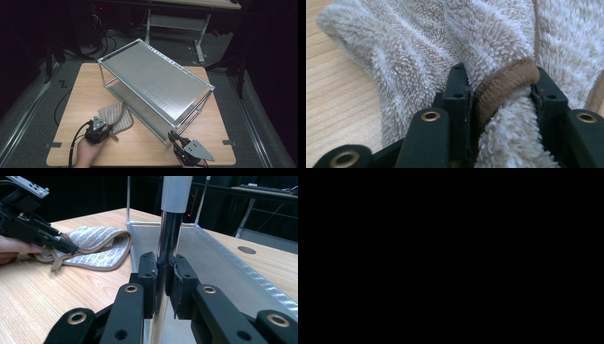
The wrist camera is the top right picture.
I want to know how far the surface at (433, 63) is from the camera.
I'd estimate 4.2 inches.
What distance is the cloth @ (461, 32) from the camera at?
Maybe 3.8 inches.
The surface at (463, 56) or the surface at (350, 111), farther from camera?
It's the surface at (350, 111).
Along the viewing direction, how far away is the surface at (402, 95)?
Depth: 4.0 inches.
Of the surface at (477, 113) and the surface at (345, 42), which one is farther from the camera?
The farther one is the surface at (345, 42).
